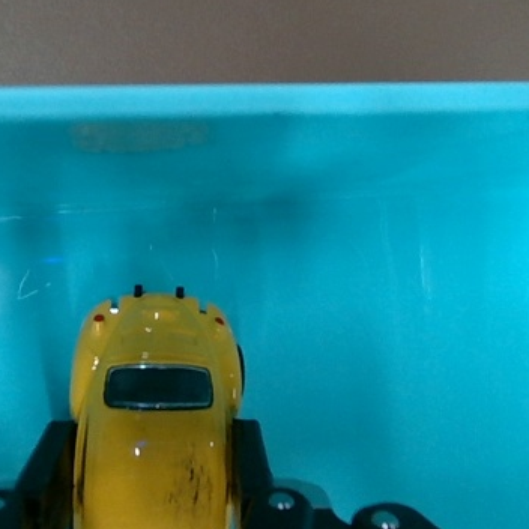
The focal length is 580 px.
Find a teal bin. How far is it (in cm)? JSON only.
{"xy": [432, 259], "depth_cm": 18.8}
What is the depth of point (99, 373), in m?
0.140
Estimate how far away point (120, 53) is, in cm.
17.0
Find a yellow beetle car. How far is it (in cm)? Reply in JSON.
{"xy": [158, 364], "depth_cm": 14.1}
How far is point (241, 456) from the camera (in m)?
0.139
